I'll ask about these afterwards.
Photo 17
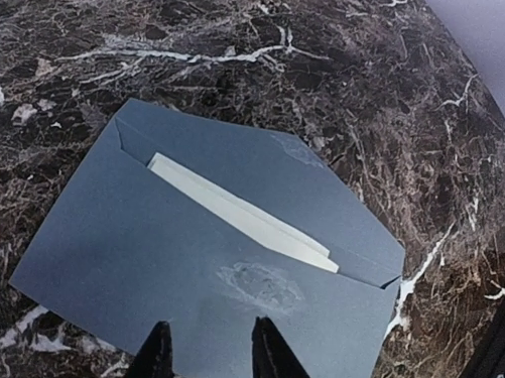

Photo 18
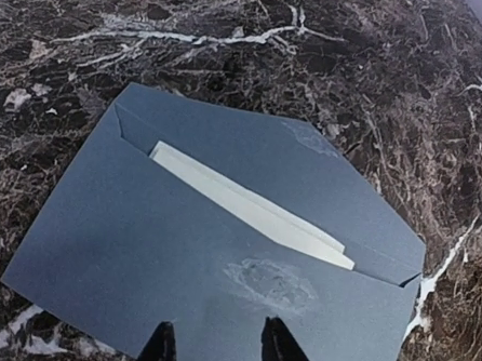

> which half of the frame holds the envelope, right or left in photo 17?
left
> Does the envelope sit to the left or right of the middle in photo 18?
left
